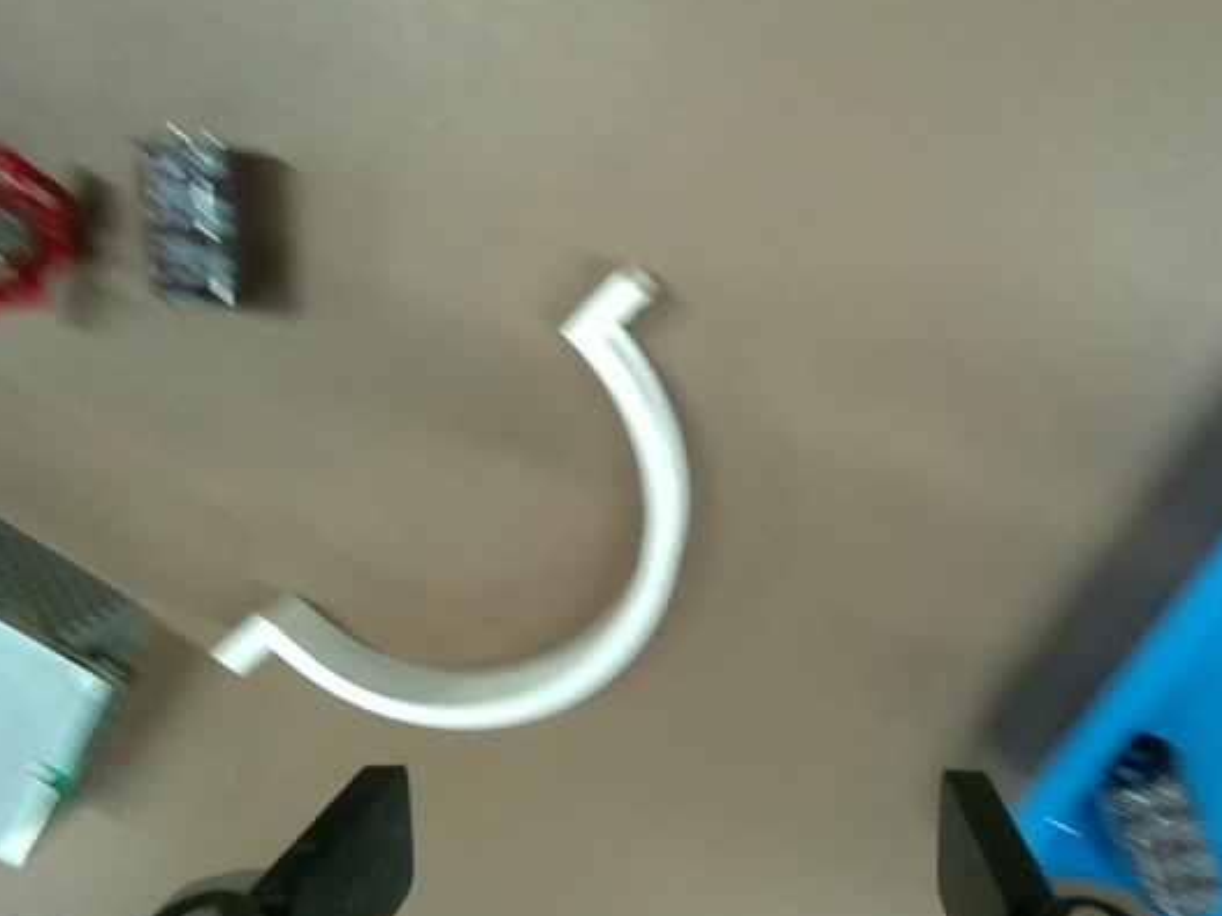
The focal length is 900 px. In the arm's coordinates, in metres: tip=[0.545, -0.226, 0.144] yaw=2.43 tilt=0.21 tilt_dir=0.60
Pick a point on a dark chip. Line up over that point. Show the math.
Dark chip: at (195, 214)
Where the gripper would land: (723, 533)
Offset right in the image ≈ -0.149 m
Offset up in the image ≈ 0.108 m
Image right, in the arm's axes = (cos(yaw), sin(yaw)) = (cos(2.43), sin(2.43)) = (-0.757, 0.653)
Image up, in the arm's axes = (-sin(yaw), cos(yaw)) = (-0.653, -0.757)
Move = offset right × image right + offset up × image up = -0.149 × (-0.757, 0.653) + 0.108 × (-0.653, -0.757) = (0.042, -0.179) m
Goal = tip + move = (0.545, -0.226) + (0.042, -0.179) = (0.587, -0.405) m
Length of the move = √(0.042² + (-0.179)²) = 0.184 m
Already lined up (within 0.02 m)? 0.184 ≥ 0.02, so no
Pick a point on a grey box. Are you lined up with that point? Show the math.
Grey box: at (40, 713)
Where the gripper would land: (723, 533)
Offset right in the image ≈ -0.232 m
Offset up in the image ≈ -0.052 m
Image right, in the arm's axes = (cos(yaw), sin(yaw)) = (cos(2.43), sin(2.43)) = (-0.757, 0.653)
Image up, in the arm's axes = (-sin(yaw), cos(yaw)) = (-0.653, -0.757)
Move = offset right × image right + offset up × image up = -0.232 × (-0.757, 0.653) + (-0.052) × (-0.653, -0.757) = (0.210, -0.112) m
Goal = tip + move = (0.545, -0.226) + (0.210, -0.112) = (0.755, -0.338) m
Length of the move = √(0.210² + (-0.112)²) = 0.238 m
Lined up (within 0.02 m)? 0.238 ≥ 0.02, so no
